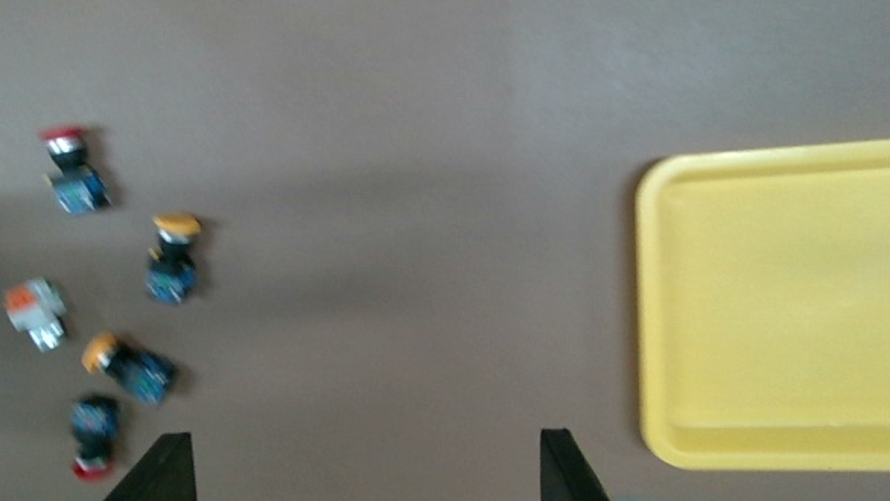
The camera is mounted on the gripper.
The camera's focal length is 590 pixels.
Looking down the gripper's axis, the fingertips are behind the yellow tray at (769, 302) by 32 cm.
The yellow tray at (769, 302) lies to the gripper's right.
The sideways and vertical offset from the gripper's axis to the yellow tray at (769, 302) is 31 cm right and 4 cm down.
